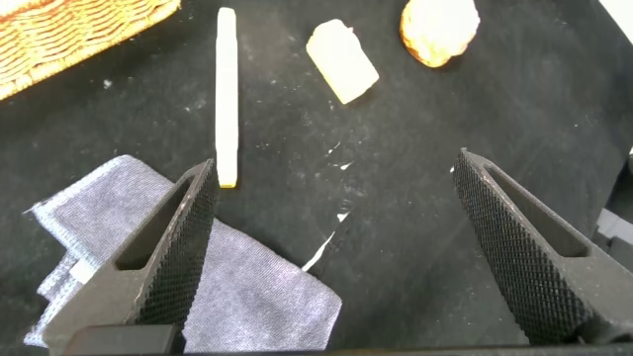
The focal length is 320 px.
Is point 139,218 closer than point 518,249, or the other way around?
point 518,249

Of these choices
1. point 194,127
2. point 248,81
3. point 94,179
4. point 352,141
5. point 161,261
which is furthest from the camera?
point 352,141

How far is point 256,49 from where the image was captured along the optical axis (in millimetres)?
282

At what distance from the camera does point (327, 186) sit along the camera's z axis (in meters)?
0.273

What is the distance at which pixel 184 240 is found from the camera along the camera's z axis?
0.301 feet

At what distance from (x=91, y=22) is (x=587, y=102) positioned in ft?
1.934

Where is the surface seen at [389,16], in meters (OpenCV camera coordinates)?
(0.087, -0.178, 0.352)

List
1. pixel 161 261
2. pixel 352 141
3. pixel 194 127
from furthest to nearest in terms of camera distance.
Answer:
pixel 352 141 > pixel 194 127 > pixel 161 261

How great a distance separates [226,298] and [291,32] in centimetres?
23.7

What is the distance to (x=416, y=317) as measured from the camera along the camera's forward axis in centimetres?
27.1

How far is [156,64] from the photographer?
0.810 ft

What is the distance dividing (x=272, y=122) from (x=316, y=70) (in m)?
0.072

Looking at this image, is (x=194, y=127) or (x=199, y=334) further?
(x=194, y=127)

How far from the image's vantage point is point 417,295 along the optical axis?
0.277 meters

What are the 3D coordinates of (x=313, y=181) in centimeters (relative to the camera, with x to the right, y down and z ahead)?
(0.2, 0.4, 27.0)

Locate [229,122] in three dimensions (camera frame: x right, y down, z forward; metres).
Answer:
(-0.062, -0.042, 0.247)

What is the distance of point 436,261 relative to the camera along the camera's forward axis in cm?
29.3

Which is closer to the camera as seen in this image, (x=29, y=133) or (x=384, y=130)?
(x=29, y=133)

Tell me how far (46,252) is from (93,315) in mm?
175

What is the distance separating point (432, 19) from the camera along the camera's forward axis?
0.318 meters

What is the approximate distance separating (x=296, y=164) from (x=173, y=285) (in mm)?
191

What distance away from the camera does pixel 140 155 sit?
0.227 meters

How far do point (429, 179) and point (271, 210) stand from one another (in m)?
0.163
